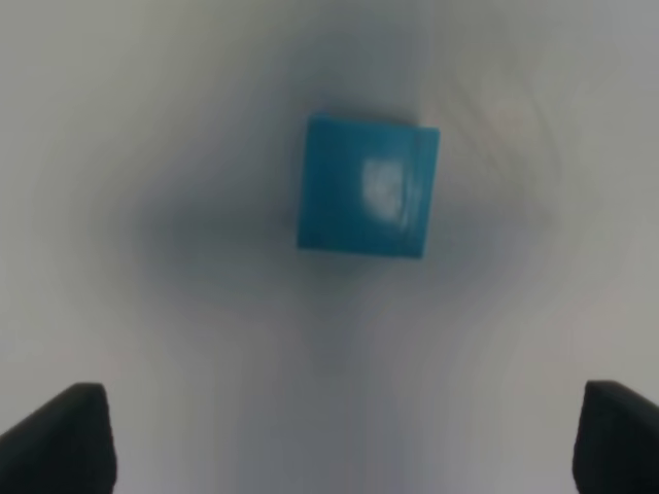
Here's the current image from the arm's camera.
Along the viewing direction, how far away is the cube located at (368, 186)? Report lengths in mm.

approx. 193 mm

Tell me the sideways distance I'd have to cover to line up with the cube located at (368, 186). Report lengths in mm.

right 7 mm

